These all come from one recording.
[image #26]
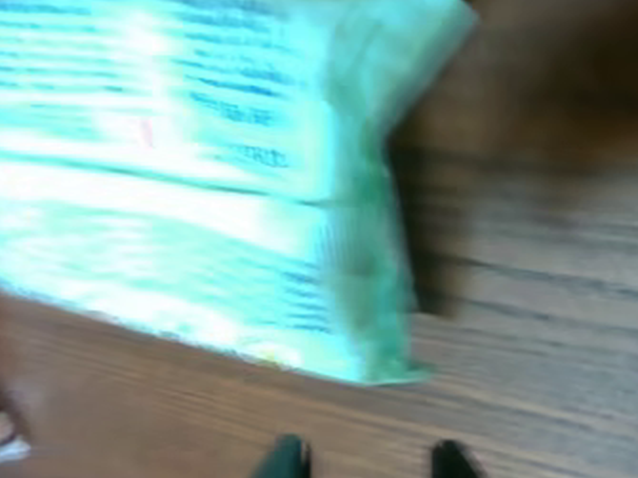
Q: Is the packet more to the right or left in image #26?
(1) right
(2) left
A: 2
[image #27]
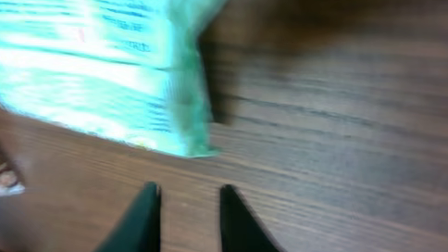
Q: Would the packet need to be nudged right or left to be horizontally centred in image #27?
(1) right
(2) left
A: 1
